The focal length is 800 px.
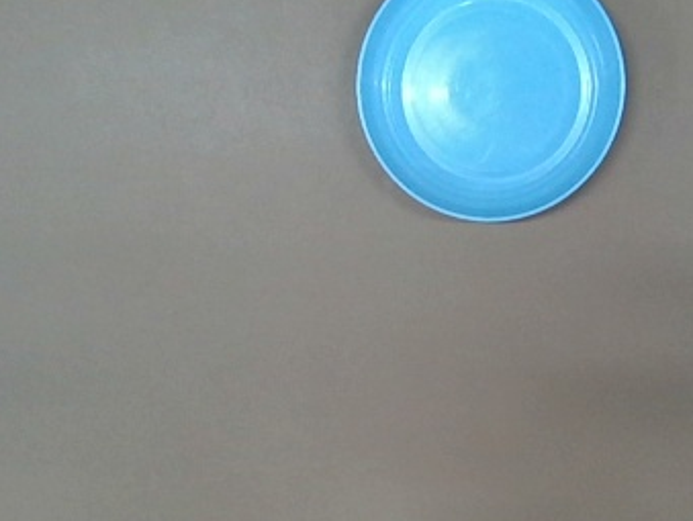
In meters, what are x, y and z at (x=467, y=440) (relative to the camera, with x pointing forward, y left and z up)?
(0.643, -0.100, -0.149)

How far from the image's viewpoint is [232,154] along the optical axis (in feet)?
2.135

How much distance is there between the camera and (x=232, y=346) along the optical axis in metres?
0.669

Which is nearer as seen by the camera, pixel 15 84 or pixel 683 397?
pixel 683 397

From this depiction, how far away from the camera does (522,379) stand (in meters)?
0.628

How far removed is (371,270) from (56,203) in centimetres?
26.1

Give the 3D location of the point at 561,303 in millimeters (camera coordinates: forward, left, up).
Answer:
(616, -171, -34)

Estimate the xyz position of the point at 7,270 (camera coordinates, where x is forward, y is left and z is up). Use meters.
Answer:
(0.696, 0.276, -0.009)

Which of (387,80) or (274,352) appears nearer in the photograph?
(387,80)

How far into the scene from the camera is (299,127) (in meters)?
0.638

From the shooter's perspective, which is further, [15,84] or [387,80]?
[15,84]

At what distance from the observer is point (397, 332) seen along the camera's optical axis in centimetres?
64.3

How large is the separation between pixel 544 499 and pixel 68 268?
1.431 feet

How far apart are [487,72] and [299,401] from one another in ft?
1.001

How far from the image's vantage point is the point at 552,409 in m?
0.627

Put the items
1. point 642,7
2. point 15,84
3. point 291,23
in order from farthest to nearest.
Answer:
point 15,84 > point 291,23 > point 642,7

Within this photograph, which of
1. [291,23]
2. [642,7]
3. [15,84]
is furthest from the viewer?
[15,84]

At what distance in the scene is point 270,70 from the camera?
637 mm

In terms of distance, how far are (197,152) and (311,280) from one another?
0.136m

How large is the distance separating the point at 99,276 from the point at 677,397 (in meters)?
0.482

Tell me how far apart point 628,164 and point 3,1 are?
0.506 m

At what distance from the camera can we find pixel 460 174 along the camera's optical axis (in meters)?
0.613

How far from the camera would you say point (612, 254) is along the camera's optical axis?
605 millimetres
